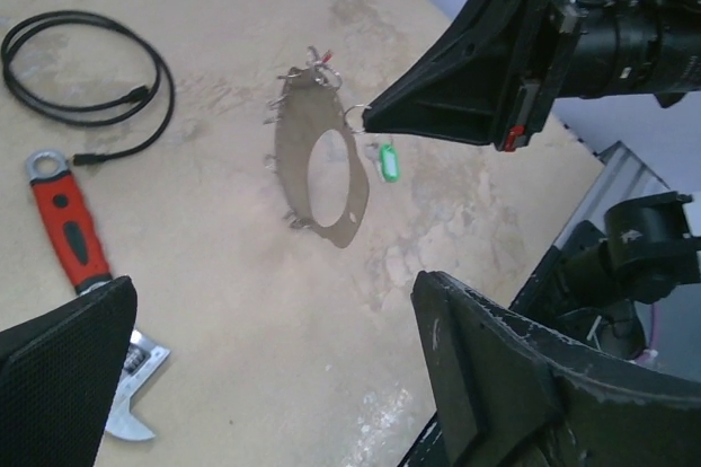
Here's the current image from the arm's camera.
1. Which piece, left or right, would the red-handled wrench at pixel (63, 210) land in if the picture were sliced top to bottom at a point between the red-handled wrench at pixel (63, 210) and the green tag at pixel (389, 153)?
left
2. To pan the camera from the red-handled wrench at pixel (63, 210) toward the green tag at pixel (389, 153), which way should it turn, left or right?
right
